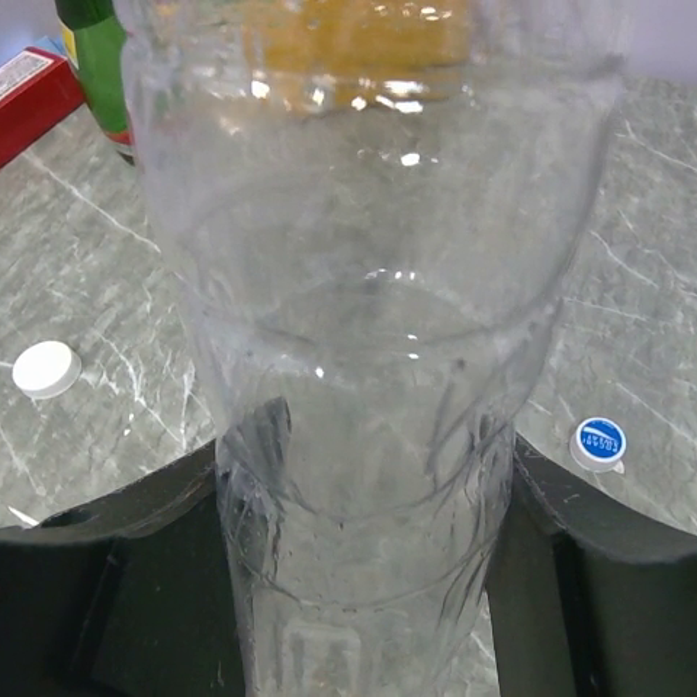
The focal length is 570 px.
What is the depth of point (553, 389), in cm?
36.9
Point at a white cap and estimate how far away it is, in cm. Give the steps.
Position in the image: (45, 371)
Opposite edges: (23, 392), (68, 347)
Apparent span = sqrt((68 - 23)^2 + (392 - 347)^2) = 64 px
True span: about 3.9 cm
Distance = focal length * true span / apparent span = 570 * 3.9 / 64 = 34.7 cm
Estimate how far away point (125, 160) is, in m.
0.509
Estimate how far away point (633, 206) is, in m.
0.462
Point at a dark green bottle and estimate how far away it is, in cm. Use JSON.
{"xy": [93, 35], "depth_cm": 41.7}
